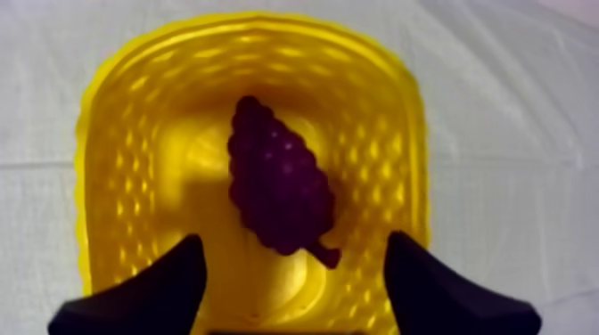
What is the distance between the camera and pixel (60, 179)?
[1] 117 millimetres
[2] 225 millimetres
2

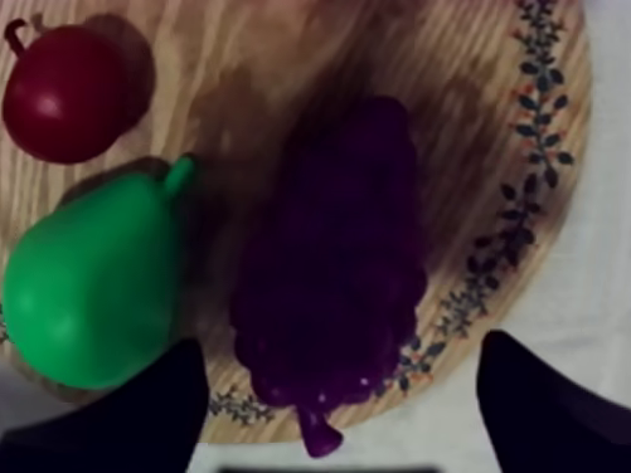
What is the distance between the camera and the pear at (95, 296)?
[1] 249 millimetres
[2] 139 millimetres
2

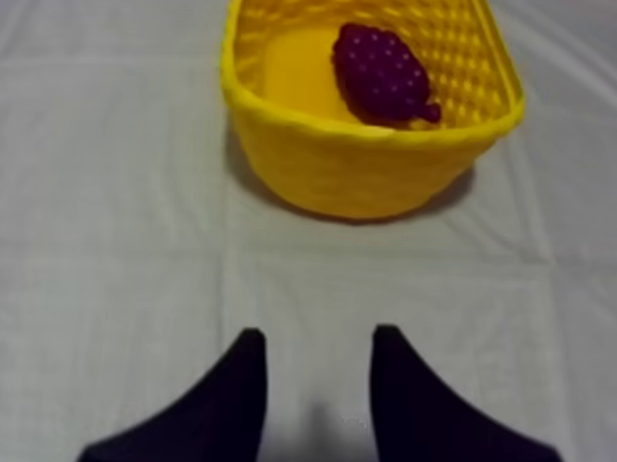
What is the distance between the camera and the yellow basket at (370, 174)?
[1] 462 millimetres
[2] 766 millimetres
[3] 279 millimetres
3

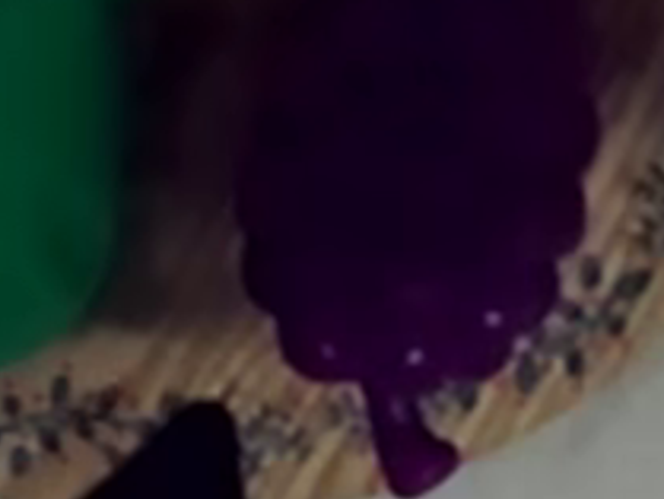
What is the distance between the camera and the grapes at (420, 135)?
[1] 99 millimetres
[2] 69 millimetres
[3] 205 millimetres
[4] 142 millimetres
3

